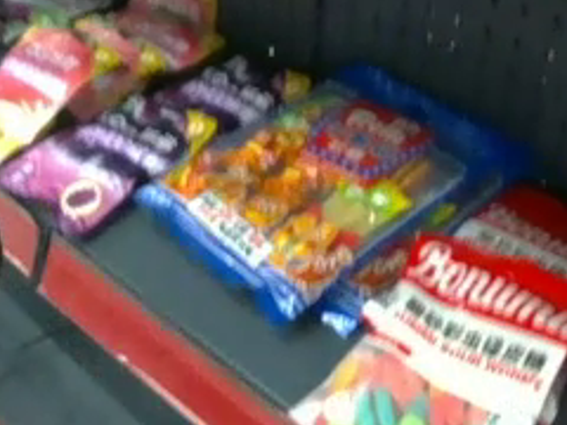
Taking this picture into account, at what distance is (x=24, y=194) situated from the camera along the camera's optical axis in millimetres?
576

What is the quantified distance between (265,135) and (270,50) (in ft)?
0.597

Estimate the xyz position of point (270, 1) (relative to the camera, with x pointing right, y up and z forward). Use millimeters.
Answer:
(-12, 189, 713)

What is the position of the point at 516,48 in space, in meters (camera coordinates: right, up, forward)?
(0.163, 0.114, 0.565)

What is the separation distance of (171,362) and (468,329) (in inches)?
7.18

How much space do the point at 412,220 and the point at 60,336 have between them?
1.942 ft

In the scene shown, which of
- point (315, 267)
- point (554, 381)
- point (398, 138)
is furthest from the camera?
point (398, 138)

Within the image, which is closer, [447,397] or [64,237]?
[447,397]

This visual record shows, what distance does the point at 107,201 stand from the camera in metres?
0.562

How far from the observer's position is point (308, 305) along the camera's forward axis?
49.5 cm

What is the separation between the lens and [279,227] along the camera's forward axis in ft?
1.657

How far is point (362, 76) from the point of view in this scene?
64.7 centimetres

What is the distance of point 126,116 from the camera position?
2.146 feet

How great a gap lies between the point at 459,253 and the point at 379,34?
242 mm

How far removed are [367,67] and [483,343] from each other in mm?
299

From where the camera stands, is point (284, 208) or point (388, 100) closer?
point (284, 208)

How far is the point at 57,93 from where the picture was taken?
0.644 m

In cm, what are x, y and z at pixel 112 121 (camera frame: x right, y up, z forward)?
(-14.1, 7.5, 64.2)

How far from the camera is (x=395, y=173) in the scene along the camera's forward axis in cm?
55.2

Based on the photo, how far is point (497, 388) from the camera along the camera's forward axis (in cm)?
40.9

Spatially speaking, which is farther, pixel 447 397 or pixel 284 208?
pixel 284 208

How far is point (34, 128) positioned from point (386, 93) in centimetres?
28.6

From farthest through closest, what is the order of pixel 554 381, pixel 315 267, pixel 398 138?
pixel 398 138
pixel 315 267
pixel 554 381
